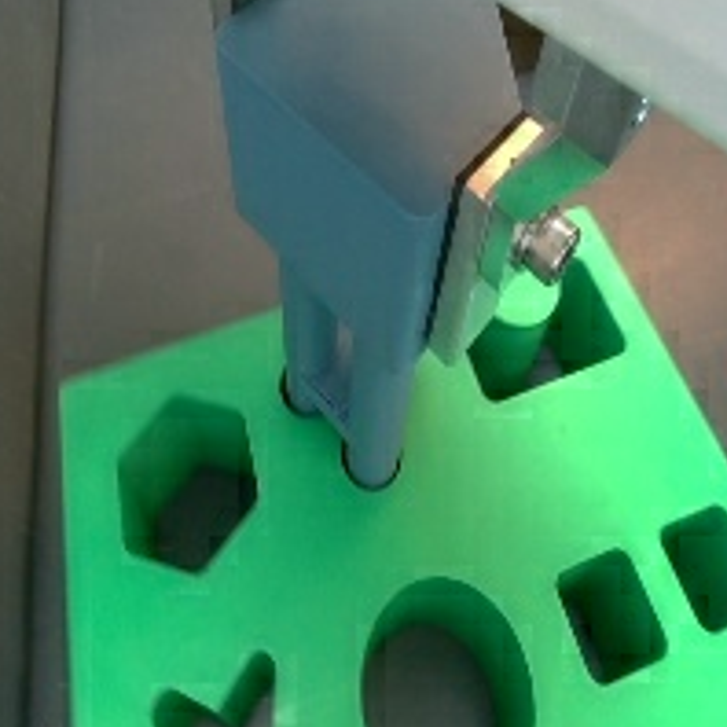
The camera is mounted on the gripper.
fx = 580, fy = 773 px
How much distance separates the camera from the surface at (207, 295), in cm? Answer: The surface at (207, 295) sits about 29.4 centimeters away.
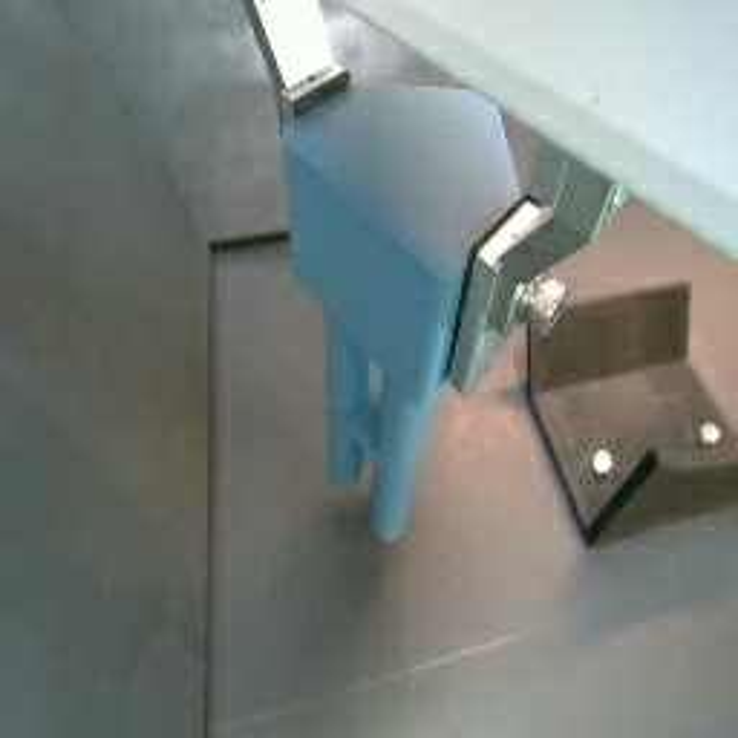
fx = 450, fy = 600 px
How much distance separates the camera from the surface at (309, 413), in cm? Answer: The surface at (309, 413) sits about 29.0 centimeters away.
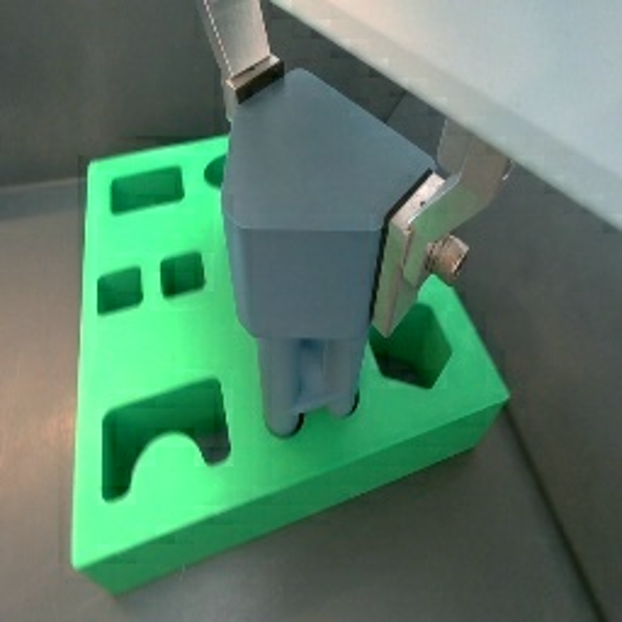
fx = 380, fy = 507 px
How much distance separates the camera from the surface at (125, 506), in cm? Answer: The surface at (125, 506) sits about 17.6 centimeters away.
